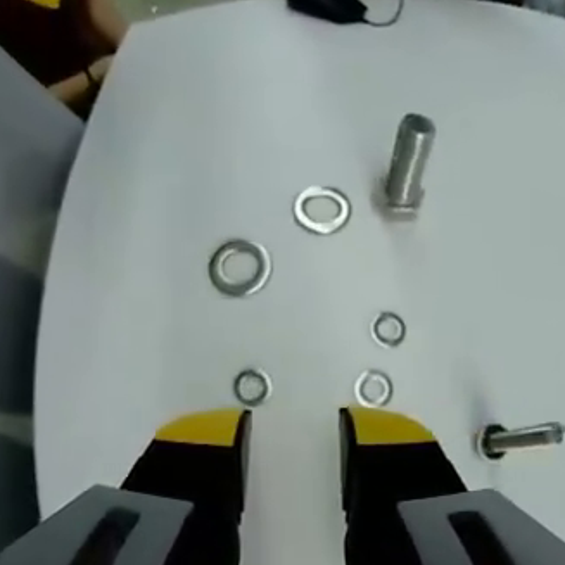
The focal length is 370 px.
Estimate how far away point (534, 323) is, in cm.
17.5
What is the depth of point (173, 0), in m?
2.391
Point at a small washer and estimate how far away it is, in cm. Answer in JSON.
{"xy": [306, 194], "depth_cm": 23.3}
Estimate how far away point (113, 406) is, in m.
0.170
